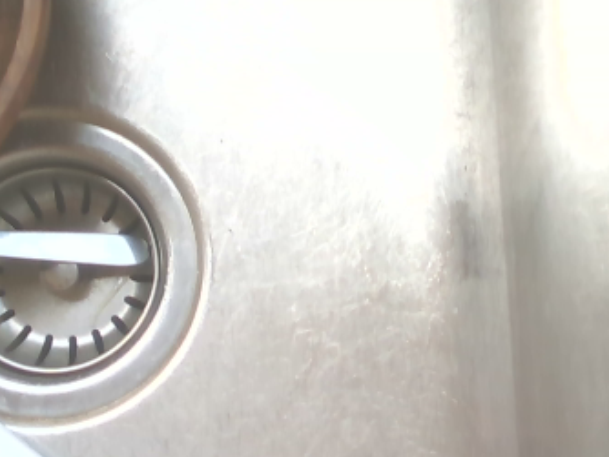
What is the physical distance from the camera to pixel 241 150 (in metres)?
0.406

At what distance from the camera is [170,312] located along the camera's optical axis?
1.315 ft

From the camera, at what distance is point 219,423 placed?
398 millimetres

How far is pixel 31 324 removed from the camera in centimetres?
41.0

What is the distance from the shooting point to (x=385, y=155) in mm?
406

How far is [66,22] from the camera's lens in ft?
1.348

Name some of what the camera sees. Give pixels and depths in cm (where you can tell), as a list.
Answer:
- sink (345, 266): 40.2 cm
- round strainer drain (57, 270): 40.8 cm
- brown bowl (19, 11)

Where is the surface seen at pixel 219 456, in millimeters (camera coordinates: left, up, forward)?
(30, -82, 397)

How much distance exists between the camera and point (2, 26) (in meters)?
0.402

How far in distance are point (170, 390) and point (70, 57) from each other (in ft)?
0.419

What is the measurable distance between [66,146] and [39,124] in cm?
1.3

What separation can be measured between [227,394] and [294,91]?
0.113 metres

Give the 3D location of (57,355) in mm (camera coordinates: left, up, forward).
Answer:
(90, -47, 407)

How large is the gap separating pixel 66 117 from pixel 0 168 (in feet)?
0.099

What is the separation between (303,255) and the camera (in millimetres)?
403
